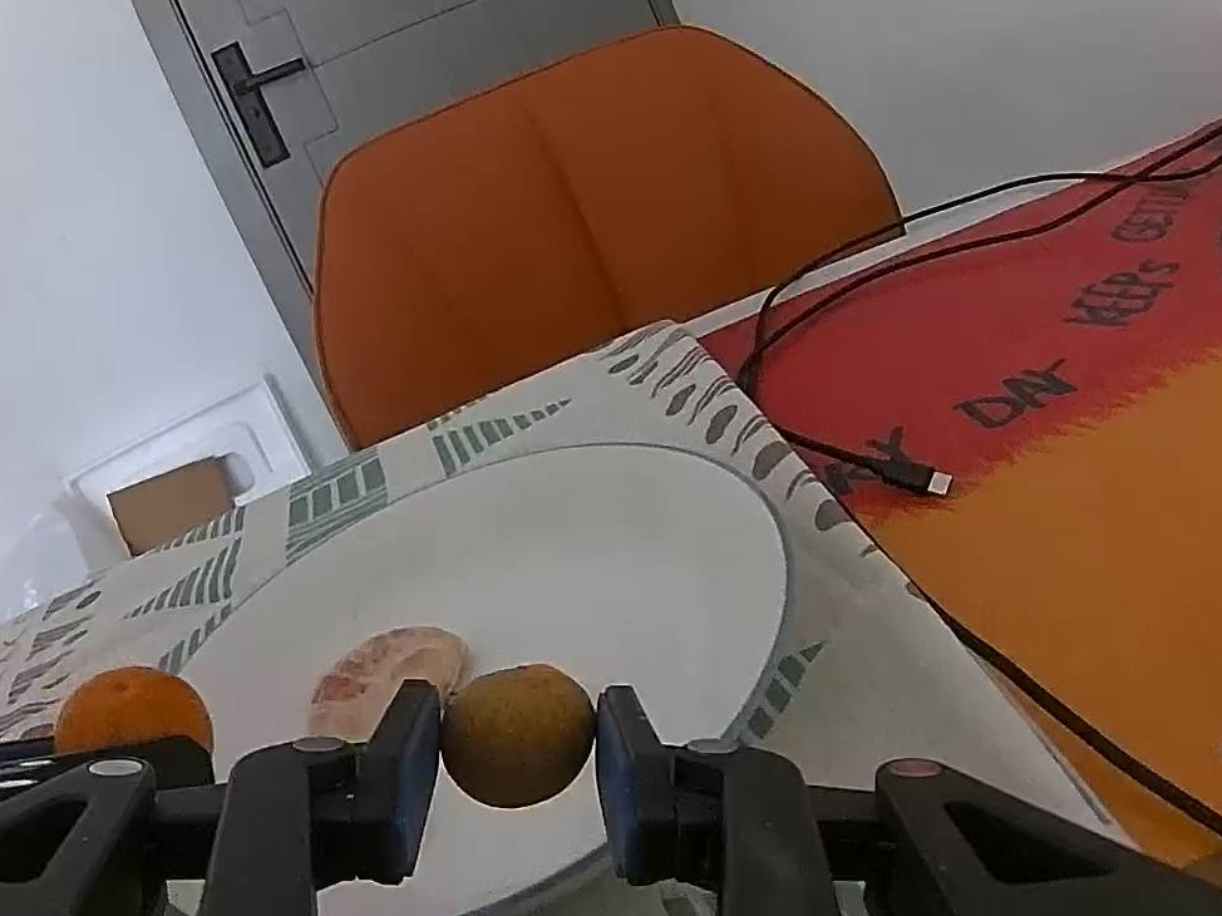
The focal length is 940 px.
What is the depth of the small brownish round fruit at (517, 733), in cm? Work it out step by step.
True size ≈ 1.9 cm
Edge pixels: (505, 670), (532, 804)
Size in pixels = √((532 − 505)² + (804 − 670)²) = 137 px
Depth = focal length × true size ÷ size in pixels = 940 × 1.9 ÷ 137 = 13.0 cm
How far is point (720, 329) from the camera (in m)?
0.500
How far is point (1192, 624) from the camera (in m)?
0.198
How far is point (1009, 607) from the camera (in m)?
0.238
